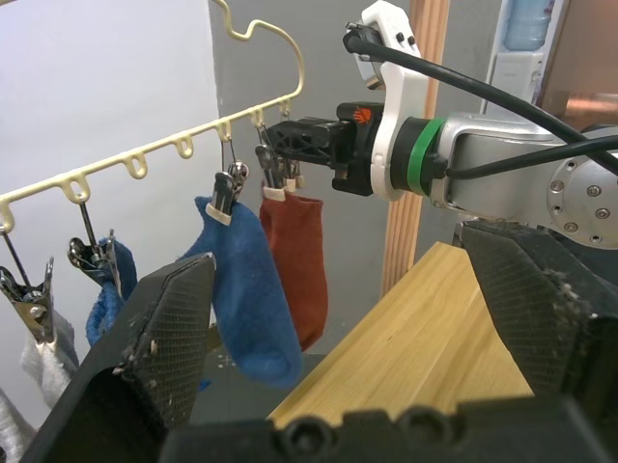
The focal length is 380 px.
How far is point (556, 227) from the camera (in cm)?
20.3
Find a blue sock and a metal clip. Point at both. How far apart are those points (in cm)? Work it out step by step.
Blue sock: pixel (237, 253), depth ≈ 27.4 cm
Metal clip: pixel (228, 182), depth ≈ 26.0 cm
Offset in the image plane ≈ 4.9 cm
Depth offset = 27.4 - 26.0 = 1.4 cm
Total distance = sqrt(offset in the image plane^2 + depth offset^2) = sqrt(4.9^2 + 1.4^2) = 5.1 cm
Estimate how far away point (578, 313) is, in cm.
6.1
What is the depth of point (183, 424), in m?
0.078
